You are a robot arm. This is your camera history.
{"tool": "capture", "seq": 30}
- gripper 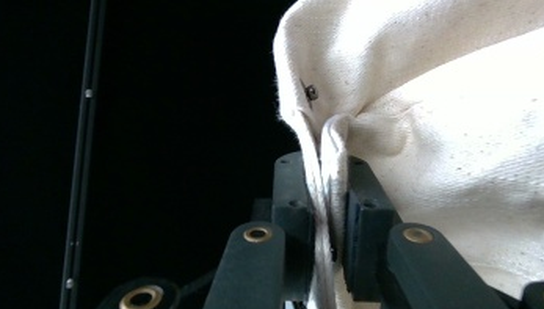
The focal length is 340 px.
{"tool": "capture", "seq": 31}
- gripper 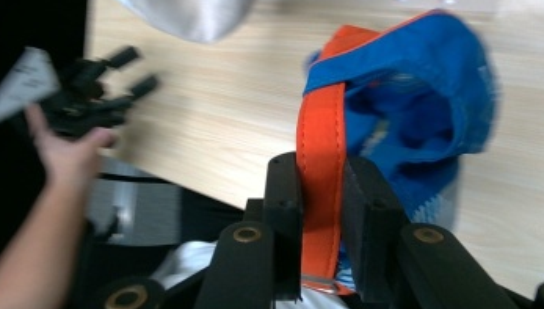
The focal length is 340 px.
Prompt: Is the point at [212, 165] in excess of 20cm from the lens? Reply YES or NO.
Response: YES

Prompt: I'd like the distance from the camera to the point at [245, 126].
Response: approx. 41.8cm

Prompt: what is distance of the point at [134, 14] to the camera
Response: approx. 50.5cm

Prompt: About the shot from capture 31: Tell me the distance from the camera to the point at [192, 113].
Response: approx. 46.2cm

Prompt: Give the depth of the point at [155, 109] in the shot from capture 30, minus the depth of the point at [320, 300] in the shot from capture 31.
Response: 73.8cm

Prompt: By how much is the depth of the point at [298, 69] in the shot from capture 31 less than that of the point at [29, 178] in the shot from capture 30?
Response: 61.3cm

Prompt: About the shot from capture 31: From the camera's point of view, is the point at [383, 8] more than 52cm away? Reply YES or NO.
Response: NO

